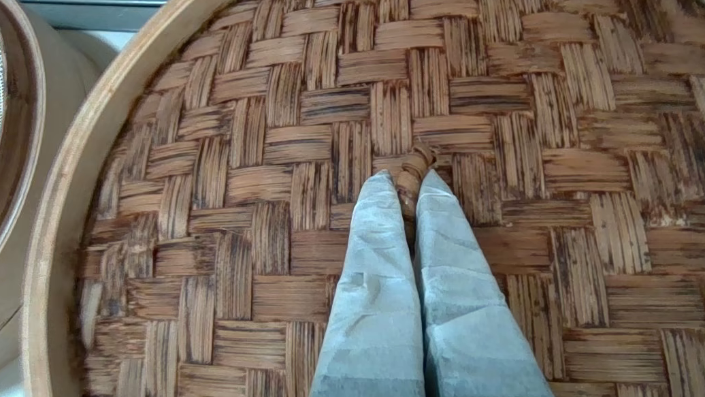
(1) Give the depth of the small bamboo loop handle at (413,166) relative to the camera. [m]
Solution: About 0.156 m
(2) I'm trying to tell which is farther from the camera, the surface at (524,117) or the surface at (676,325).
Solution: The surface at (524,117)
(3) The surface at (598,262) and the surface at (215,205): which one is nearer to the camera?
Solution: The surface at (598,262)
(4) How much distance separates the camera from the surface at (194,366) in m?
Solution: About 0.171 m
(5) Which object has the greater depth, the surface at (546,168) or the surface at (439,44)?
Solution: The surface at (439,44)
